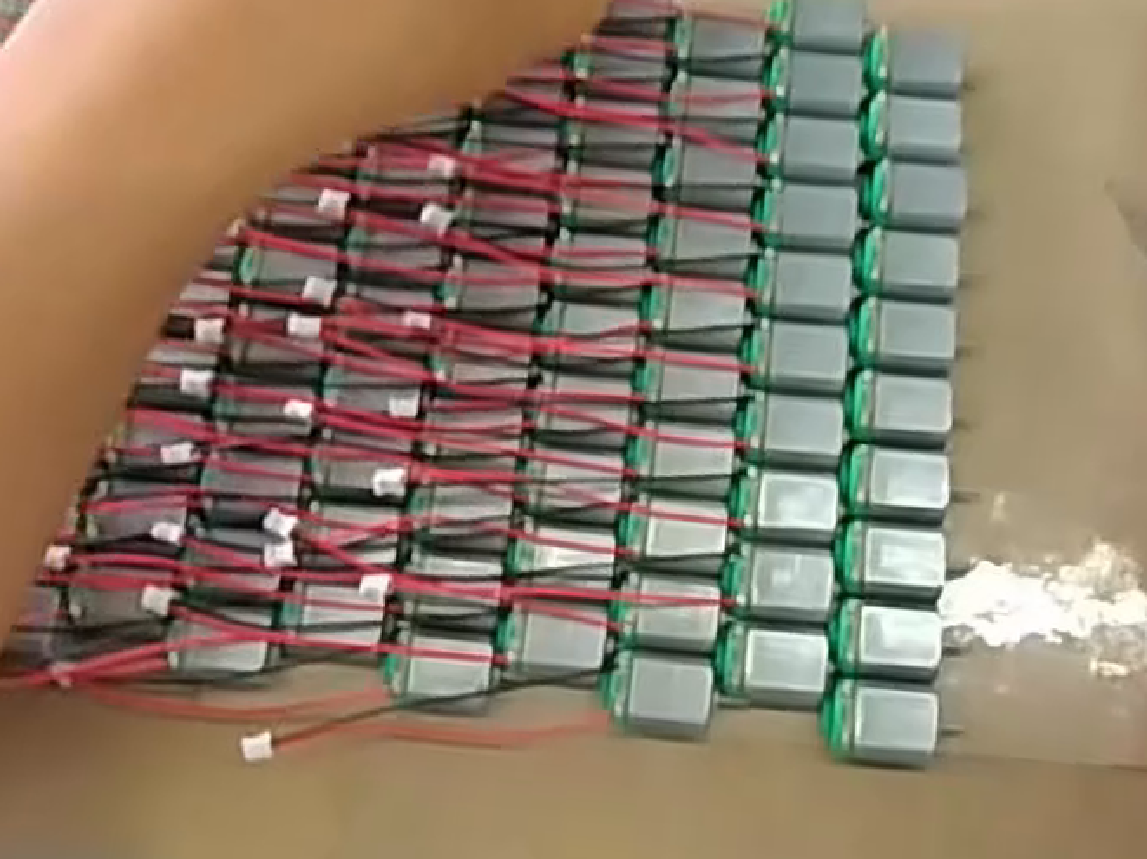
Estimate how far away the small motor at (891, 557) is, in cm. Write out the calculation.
Endpoints: (835, 560), (947, 560)
Physical size ~ 2.8 cm
Apparent size = 947 - 835 = 112 px
Focal length ~ 1310 px
Depth = focal length * physical size / apparent size = 1310 * 2.8 / 112 = 32.7 cm
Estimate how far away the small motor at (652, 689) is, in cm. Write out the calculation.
Endpoints: (603, 694), (714, 694)
Physical size ~ 2.7 cm
Apparent size = 714 - 603 = 111 px
Depth = focal length * physical size / apparent size = 1310 * 2.7 / 111 = 31.9 cm
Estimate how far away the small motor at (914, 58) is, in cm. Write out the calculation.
Endpoints: (865, 57), (965, 66)
Physical size ~ 2.8 cm
Apparent size = sqrt((965 - 865)**2 + (66 - 57)**2) = 100 px
Depth = focal length * physical size / apparent size = 1310 * 2.8 / 100 = 36.7 cm
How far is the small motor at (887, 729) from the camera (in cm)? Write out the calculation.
Endpoints: (820, 723), (939, 723)
Physical size ~ 2.9 cm
Apparent size = 939 - 820 = 119 px
Depth = focal length * physical size / apparent size = 1310 * 2.9 / 119 = 31.9 cm
